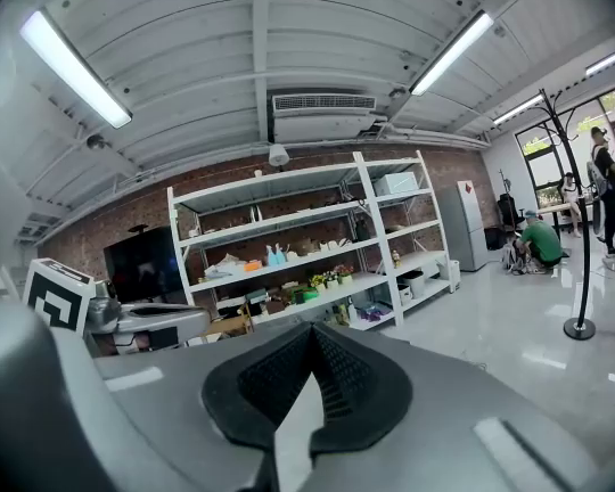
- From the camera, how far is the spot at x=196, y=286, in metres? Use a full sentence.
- Seen from the camera, the spot at x=196, y=286 lies at a depth of 1.343 metres.
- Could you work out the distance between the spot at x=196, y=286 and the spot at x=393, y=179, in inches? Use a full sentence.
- The vector from the spot at x=196, y=286 to the spot at x=393, y=179 has a length of 90.1 inches.
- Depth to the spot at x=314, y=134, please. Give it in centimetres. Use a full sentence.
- The camera is separated from the spot at x=314, y=134 by 205.1 centimetres.
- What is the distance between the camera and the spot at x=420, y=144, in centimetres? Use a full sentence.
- The distance from the camera to the spot at x=420, y=144 is 274.7 centimetres.
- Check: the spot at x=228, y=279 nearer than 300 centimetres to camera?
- yes
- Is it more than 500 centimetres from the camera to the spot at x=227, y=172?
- no
